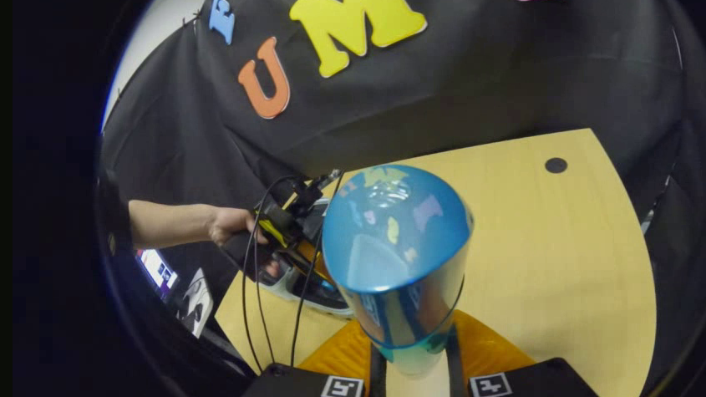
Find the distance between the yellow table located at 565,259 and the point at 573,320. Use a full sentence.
The vector from the yellow table located at 565,259 to the point at 573,320 has a length of 12.8 cm.

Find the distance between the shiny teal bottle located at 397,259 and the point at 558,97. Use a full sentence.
The vector from the shiny teal bottle located at 397,259 to the point at 558,97 has a length of 74.5 cm.

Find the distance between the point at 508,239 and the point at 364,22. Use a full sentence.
The vector from the point at 508,239 to the point at 364,22 has a length of 70.1 cm.

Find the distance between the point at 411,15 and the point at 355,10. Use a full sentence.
The vector from the point at 411,15 to the point at 355,10 has a length of 15.6 cm.

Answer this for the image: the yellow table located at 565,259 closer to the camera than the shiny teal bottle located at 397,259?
No

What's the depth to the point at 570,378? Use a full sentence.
The point at 570,378 appears at a camera distance of 4.9 cm.

